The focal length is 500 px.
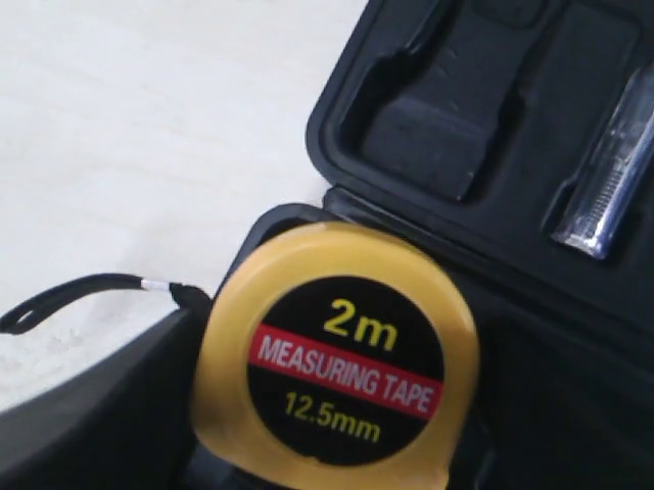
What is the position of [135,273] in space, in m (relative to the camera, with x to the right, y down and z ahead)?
(-0.068, 0.017, 0.180)

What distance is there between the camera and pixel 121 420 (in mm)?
79

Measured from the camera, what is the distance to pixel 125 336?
7.01 inches

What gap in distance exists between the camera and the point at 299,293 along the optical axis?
9.7 centimetres

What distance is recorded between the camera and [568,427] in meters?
0.08

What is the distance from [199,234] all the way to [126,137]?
0.05 meters

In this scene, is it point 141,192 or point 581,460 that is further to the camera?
point 141,192

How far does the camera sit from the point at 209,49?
18.6cm

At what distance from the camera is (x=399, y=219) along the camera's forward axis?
0.424 feet

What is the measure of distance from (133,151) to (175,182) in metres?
0.02

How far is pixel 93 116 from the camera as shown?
192 millimetres

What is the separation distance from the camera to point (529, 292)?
4.84 inches

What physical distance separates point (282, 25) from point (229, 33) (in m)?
0.02

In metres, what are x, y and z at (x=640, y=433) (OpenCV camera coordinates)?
(0.043, 0.029, 0.070)

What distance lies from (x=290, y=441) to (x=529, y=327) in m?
0.06

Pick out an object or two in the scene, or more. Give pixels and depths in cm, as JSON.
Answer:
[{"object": "tape", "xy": [337, 357], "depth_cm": 9.8}]

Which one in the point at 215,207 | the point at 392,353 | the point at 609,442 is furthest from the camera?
the point at 215,207

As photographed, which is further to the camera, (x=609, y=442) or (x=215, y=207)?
(x=215, y=207)
